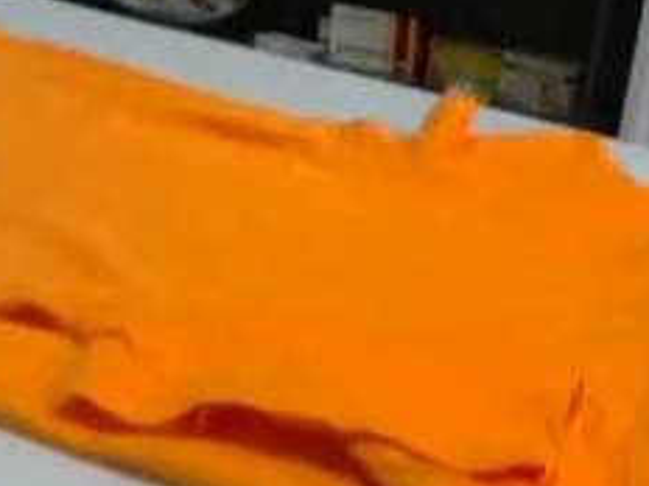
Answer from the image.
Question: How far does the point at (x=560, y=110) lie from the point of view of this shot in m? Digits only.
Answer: 1.818

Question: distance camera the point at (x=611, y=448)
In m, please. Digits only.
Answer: 0.300

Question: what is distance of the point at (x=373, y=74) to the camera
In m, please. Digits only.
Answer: 1.984

